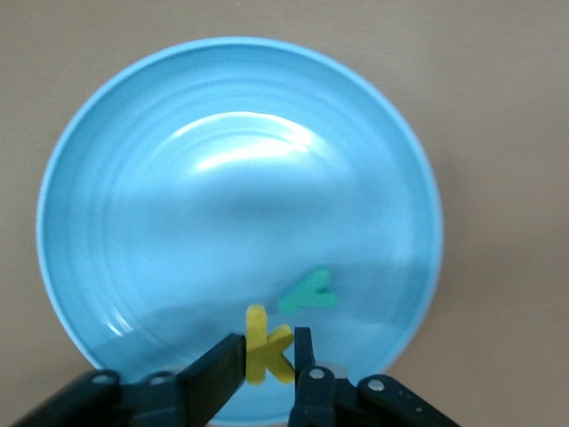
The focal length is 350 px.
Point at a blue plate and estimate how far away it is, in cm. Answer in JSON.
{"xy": [237, 166], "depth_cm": 18.2}
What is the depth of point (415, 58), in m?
0.183
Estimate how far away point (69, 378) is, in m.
0.202
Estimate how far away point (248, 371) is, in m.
0.144
